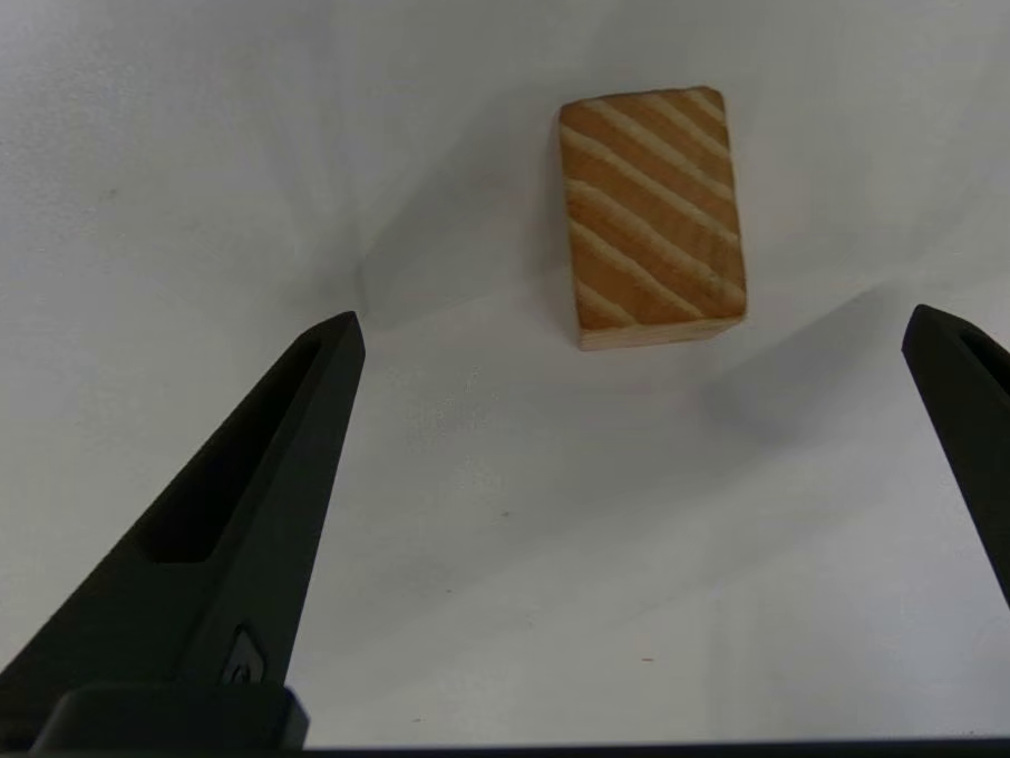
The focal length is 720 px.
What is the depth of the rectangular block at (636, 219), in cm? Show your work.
Actual size ≈ 2.4 cm
Edges: (568, 226), (737, 209)
Size in the image = √((737 − 568)² + (226 − 209)²) = 170 px
Depth = focal length × actual size ÷ size in the image = 720 × 2.4 ÷ 170 = 10.2 cm
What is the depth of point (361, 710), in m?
0.23
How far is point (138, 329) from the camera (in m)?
0.13
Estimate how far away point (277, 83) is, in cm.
10.1
